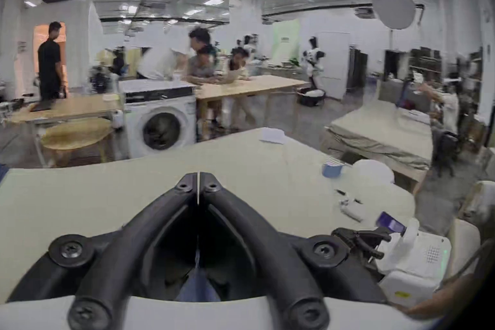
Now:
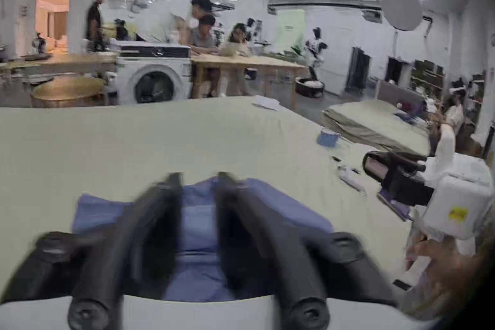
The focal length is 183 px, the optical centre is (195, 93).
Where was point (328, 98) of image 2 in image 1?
[329, 104]
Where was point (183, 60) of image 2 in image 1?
[187, 98]
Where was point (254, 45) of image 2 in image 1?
[253, 61]
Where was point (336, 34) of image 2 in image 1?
[332, 37]
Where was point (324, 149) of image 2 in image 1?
[329, 180]
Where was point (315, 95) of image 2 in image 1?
[317, 103]
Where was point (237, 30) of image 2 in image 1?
[236, 55]
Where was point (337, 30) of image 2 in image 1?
[332, 34]
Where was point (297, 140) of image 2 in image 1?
[304, 177]
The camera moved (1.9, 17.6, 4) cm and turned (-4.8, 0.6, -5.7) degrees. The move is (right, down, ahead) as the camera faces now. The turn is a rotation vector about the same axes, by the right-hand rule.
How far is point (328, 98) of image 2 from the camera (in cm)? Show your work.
Match in image 1: (329, 104)
Lens distortion: too large to triangulate
Depth ≈ 373.0 cm
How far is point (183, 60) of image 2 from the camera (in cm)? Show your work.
Match in image 1: (187, 98)
Lens distortion: small
Without the rotation = (187, 98) rotated by (4.8, -0.6, 5.7) degrees = (185, 82)
Parallax in y = 82 − 60 = 22 px
Pixels from centre = 82 − 93 = -11 px
Depth = (focal length × move down − pixels from centre × move ahead) ÷ parallax = (183 × 17.6 − (-11) × 4) ÷ 22 = (3220.8 − (-44)) ÷ 22 = 3264.8 ÷ 22 = 148.4 cm
